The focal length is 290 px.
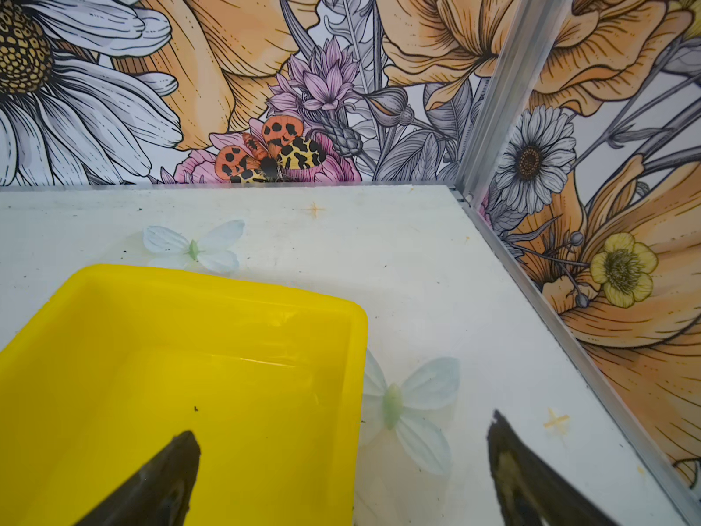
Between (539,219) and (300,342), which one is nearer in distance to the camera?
(300,342)

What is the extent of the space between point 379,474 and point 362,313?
9.9 centimetres

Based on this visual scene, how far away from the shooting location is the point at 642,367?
27.3cm

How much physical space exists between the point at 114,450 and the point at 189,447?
14.1 centimetres

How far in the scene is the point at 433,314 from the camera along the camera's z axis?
278 millimetres

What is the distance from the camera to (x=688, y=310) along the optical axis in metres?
0.242

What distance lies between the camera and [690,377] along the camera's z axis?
0.241 meters

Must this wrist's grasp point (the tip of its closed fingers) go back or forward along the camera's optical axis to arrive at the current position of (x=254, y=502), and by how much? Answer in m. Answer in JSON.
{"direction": "forward", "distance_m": 0.071}

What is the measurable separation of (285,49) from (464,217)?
0.287m

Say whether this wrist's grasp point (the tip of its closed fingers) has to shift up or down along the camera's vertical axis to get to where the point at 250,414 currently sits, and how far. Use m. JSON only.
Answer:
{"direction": "down", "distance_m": 0.042}

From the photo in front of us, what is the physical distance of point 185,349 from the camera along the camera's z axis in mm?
217

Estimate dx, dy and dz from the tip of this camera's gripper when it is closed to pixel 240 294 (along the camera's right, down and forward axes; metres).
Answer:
(-0.065, -0.036, 0.089)

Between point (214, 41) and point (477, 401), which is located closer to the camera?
point (477, 401)

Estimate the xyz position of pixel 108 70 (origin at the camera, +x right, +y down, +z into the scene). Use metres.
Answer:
(-0.262, -0.194, 0.323)

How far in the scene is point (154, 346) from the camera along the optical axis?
21.5 centimetres

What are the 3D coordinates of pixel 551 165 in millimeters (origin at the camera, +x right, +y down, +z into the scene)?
(239, -107, 363)

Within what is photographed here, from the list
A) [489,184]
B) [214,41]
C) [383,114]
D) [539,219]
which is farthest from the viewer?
[489,184]

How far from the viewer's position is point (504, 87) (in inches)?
15.67

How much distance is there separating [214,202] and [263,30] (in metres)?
0.185

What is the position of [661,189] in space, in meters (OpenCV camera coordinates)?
(0.262, -0.058, 0.259)

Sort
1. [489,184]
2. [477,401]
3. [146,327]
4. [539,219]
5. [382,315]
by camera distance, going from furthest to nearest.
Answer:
[489,184] → [539,219] → [382,315] → [477,401] → [146,327]

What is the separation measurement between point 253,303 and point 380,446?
0.124 meters

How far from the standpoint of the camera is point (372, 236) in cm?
34.9

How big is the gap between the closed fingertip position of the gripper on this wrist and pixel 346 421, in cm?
4.2

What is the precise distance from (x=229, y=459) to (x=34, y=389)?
0.106 m

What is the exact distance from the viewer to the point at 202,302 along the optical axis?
18.6 centimetres
